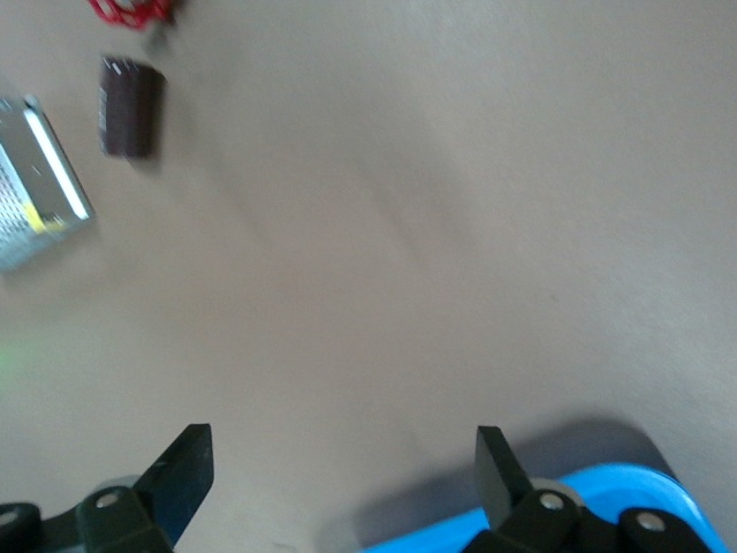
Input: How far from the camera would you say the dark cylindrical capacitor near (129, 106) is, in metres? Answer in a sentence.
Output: The distance between the lens and the dark cylindrical capacitor near (129, 106) is 0.288 metres.
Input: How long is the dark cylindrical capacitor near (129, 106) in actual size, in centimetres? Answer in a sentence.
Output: At full length, the dark cylindrical capacitor near (129, 106) measures close to 6.2 centimetres.
